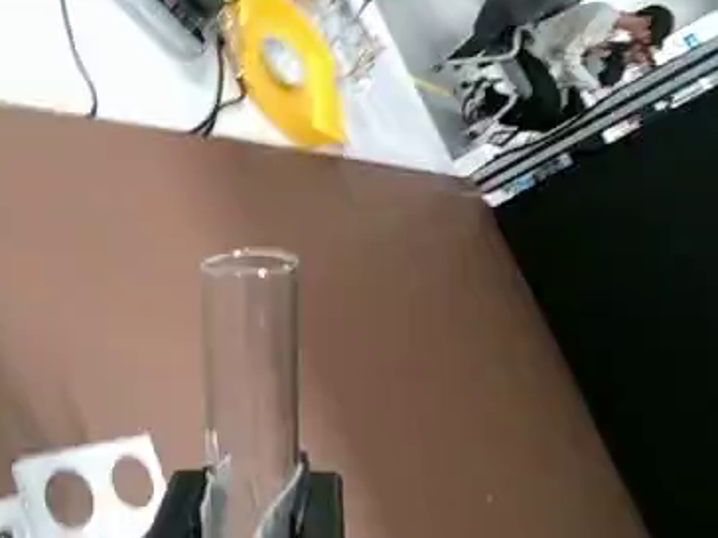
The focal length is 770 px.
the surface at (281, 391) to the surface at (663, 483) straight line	1.29m
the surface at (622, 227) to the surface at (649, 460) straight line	0.38m
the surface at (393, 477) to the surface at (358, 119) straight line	0.52m
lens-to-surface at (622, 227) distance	1.30m
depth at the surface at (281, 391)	0.14m
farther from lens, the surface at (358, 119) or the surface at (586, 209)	The surface at (586, 209)
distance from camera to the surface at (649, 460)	1.29m
